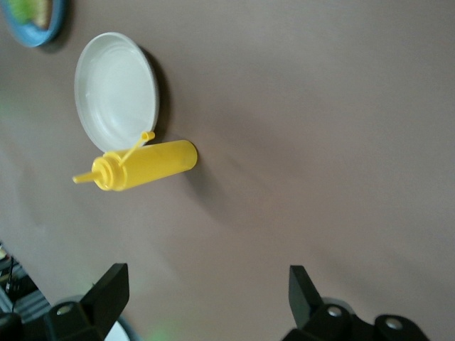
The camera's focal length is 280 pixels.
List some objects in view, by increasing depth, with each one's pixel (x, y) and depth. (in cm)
- yellow squeeze bottle: [119, 170]; 29.9 cm
- white plate: [116, 87]; 48.1 cm
- blue plate: [28, 35]; 56.0 cm

